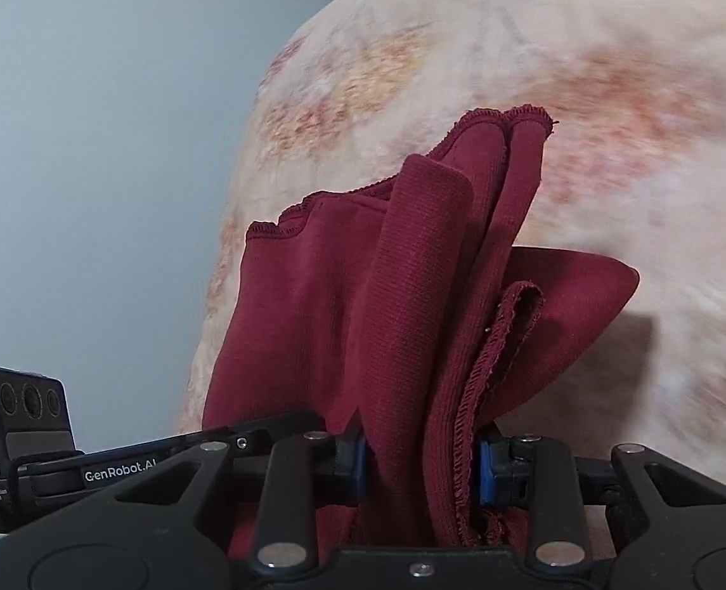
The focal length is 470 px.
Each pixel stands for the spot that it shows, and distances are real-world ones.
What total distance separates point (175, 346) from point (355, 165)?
1.179 m

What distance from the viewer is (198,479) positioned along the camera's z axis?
0.078 meters

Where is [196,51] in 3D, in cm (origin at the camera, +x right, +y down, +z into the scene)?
(-62.6, -87.2, 148.7)

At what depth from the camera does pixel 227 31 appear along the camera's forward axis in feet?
5.113

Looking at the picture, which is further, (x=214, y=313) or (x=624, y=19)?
(x=214, y=313)

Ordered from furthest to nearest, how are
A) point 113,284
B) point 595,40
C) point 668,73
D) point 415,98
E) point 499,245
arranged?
point 113,284, point 415,98, point 595,40, point 668,73, point 499,245

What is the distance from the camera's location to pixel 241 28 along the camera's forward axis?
1.594 meters

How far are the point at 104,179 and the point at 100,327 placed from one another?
45.3 cm

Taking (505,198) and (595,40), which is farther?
(595,40)

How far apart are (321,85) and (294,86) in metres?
0.063

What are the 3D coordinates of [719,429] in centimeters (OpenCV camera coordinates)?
(15.2, 5.8, 15.6)

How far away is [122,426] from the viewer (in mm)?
1295

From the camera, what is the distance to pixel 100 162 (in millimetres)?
1290

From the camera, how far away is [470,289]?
0.381ft

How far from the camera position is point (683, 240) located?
0.666 feet

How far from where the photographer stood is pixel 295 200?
542mm

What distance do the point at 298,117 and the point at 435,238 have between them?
0.525 m

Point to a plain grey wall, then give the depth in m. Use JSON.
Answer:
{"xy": [68, 120], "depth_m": 1.214}
